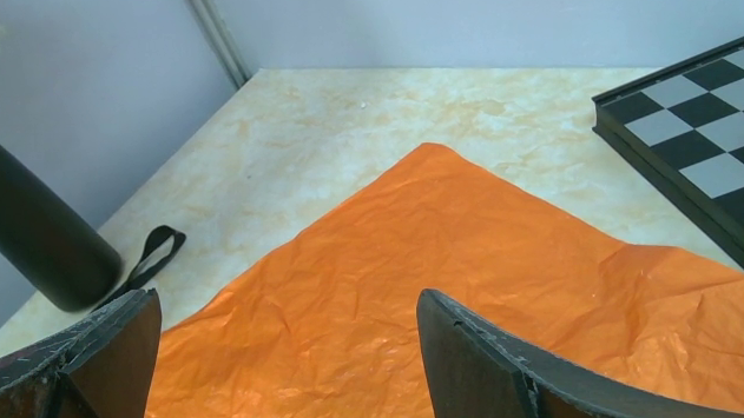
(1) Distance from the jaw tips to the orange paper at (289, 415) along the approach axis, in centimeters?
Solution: 7.3
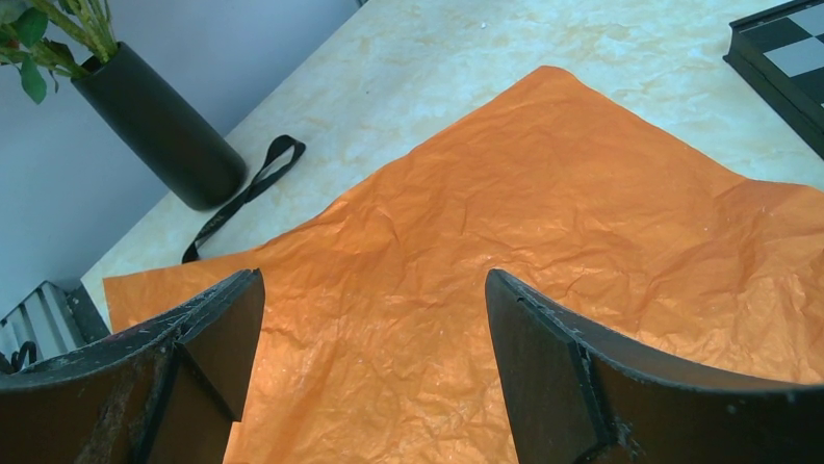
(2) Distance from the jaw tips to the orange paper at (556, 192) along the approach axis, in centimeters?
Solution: 20.1
